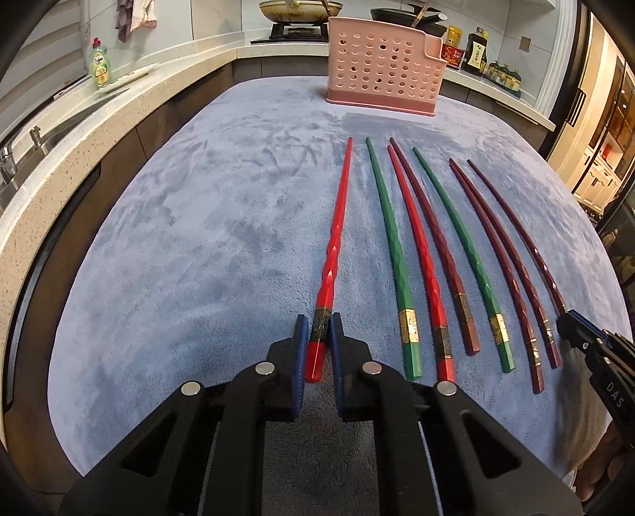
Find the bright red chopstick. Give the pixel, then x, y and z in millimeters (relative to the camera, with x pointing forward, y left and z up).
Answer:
(337, 237), at (161, -13, 13)

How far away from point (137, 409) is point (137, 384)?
0.61 inches

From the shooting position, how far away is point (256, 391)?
66 millimetres

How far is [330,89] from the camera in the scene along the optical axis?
1.011ft

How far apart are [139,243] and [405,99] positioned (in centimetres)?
39.4

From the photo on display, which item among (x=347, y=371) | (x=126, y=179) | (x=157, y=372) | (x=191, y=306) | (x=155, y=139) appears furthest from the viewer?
(x=155, y=139)

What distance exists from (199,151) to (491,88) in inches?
37.25

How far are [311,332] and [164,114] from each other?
1.434ft

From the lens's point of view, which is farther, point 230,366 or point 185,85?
point 185,85

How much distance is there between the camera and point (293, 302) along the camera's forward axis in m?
0.135

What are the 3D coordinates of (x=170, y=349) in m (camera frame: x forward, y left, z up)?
(0.113, 0.083, -0.052)

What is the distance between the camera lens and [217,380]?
0.106 meters

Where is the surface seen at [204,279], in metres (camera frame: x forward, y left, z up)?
(0.140, 0.071, -0.013)

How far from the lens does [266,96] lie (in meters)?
0.340

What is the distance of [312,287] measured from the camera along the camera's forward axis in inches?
5.53

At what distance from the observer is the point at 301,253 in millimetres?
155

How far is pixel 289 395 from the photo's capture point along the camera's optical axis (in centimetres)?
6.9

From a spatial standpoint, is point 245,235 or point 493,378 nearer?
point 493,378
